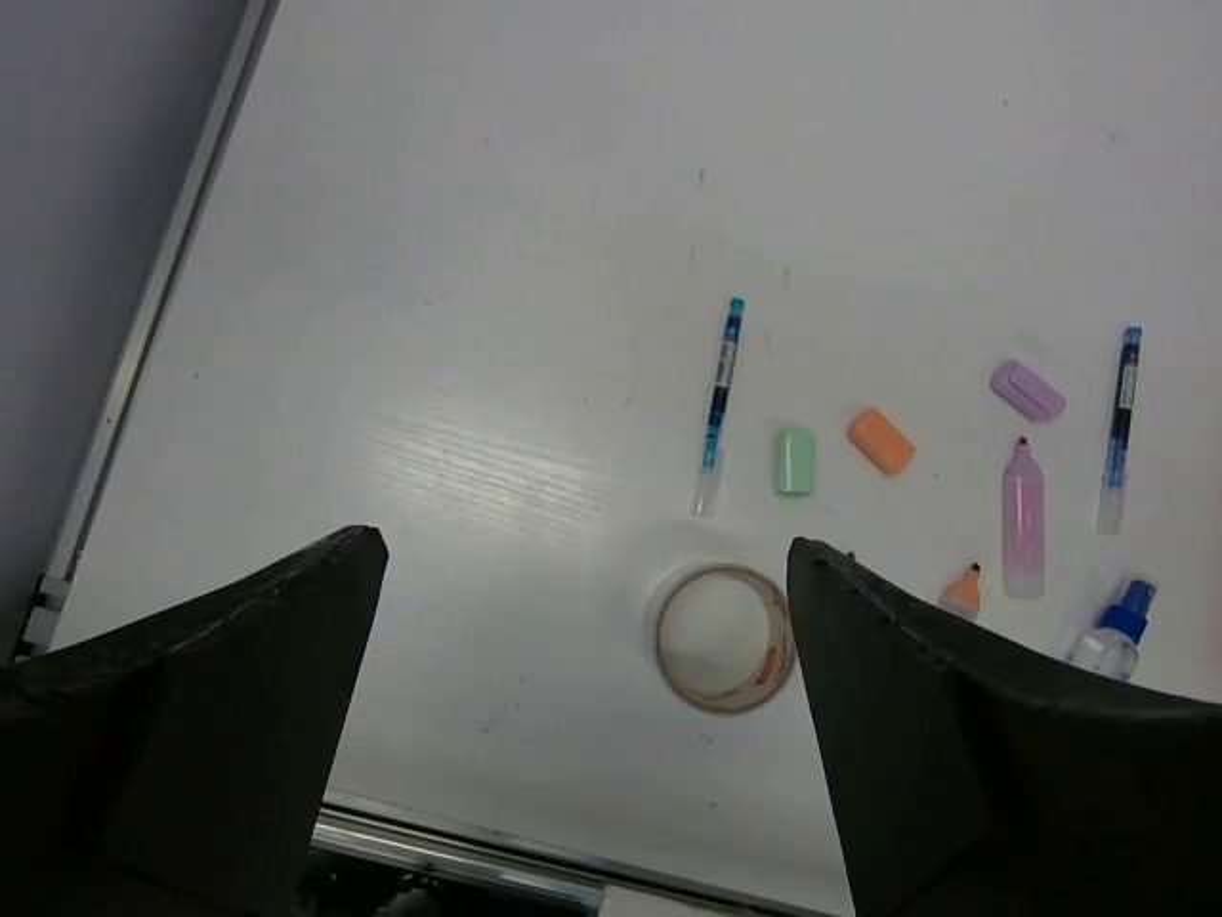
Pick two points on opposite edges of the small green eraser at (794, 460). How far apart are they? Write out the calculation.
Real span: about 4.2 cm
Edges: (794, 428), (794, 495)
Apparent span = 495 - 428 = 67 px
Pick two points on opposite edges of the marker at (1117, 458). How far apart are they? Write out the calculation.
Real span: about 14.3 cm
Edges: (1107, 533), (1137, 327)
Apparent span = sqrt((1137 - 1107)^2 + (533 - 327)^2) = 208 px
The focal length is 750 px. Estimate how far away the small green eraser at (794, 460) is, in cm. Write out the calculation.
Distance from the camera = focal length * real span / apparent span = 750 * 4.2 / 67 = 47.0 cm
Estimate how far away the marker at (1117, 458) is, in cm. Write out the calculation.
Distance from the camera = focal length * real span / apparent span = 750 * 14.3 / 208 = 51.6 cm
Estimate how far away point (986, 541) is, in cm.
48.5
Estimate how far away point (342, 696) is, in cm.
13.1
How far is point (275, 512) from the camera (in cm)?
45.3
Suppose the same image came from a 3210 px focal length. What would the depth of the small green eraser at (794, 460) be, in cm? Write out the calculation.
Distance from the camera = focal length * real span / apparent span = 3210 * 4.2 / 67 = 201.2 cm
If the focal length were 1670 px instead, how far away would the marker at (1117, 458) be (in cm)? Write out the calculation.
Distance from the camera = focal length * real span / apparent span = 1670 * 14.3 / 208 = 114.8 cm
